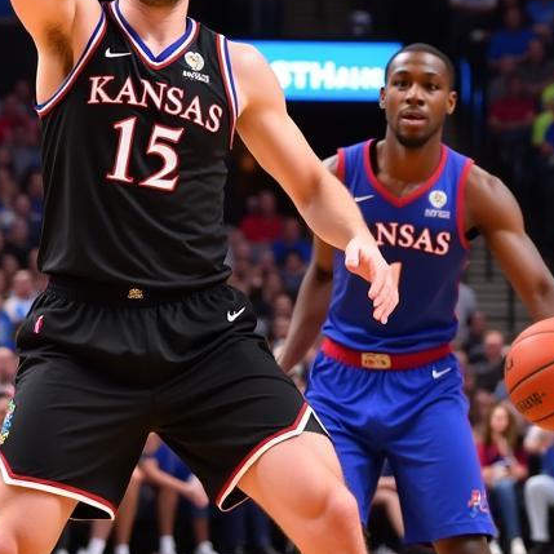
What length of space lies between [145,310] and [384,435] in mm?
2900

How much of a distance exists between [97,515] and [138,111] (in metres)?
1.08

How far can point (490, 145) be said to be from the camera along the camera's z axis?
4007 cm

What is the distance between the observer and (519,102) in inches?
1577

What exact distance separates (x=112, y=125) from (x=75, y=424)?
2.51 feet

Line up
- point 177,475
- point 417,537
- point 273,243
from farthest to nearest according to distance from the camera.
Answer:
1. point 273,243
2. point 177,475
3. point 417,537

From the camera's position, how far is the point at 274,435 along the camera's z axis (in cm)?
1033

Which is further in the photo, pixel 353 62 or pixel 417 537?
pixel 353 62

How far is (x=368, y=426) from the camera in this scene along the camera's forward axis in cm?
1329

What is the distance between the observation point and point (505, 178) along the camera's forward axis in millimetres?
39068

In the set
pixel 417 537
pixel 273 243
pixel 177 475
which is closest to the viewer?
pixel 417 537

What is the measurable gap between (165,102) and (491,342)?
23329mm

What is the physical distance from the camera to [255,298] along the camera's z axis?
35.3m

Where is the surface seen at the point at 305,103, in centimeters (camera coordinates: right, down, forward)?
(27, -162, 4001)

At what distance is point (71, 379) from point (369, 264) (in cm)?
78

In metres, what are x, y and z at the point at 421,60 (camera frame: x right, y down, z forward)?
(0.46, -0.69, 13.59)

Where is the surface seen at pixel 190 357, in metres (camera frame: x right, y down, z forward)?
(-0.21, 0.20, 10.44)

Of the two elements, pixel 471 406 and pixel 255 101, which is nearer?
pixel 255 101

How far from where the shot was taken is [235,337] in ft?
34.9

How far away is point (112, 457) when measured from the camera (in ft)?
34.1

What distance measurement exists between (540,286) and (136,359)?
3462 mm

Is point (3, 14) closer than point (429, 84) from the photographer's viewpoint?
No

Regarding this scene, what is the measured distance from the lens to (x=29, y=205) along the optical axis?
36101 millimetres
